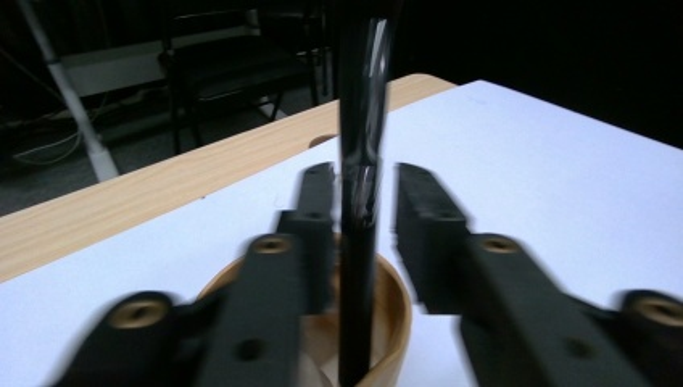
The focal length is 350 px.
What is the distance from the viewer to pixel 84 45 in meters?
1.42

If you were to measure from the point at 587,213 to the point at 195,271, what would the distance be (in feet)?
0.95

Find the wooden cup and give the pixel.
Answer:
(395, 310)

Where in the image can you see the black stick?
(360, 218)

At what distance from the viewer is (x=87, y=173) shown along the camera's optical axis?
4.366 feet

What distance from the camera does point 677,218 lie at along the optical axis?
0.27 m

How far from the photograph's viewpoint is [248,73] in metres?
1.04

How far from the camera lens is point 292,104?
177.1 centimetres

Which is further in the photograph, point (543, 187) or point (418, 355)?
point (543, 187)

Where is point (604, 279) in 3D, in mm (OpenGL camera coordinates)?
(170, -56, -224)

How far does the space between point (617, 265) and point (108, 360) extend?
0.944ft

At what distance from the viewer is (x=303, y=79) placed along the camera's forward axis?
108.9 cm

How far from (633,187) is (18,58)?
6.195 feet

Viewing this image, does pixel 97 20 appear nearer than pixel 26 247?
No

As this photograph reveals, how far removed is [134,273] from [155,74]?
1375 millimetres

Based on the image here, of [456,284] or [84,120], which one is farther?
[84,120]

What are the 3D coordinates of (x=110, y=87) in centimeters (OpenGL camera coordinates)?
(-85.2, 39.0, -127.7)

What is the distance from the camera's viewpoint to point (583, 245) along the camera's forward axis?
24.7 centimetres

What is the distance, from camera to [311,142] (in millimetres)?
357
